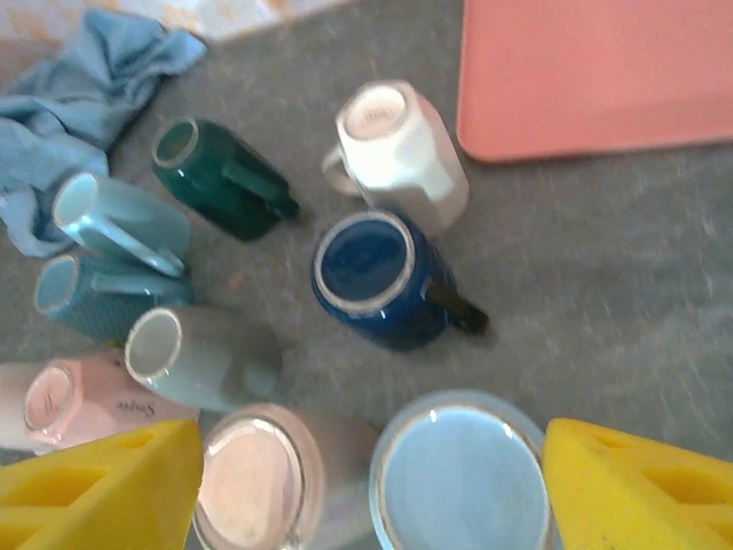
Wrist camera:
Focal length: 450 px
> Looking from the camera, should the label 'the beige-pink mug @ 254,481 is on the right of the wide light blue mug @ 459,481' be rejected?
Yes.
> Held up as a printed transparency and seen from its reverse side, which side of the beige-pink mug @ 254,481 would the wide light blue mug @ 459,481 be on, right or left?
Left.
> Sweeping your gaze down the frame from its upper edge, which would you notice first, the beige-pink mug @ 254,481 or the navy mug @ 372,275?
The navy mug.
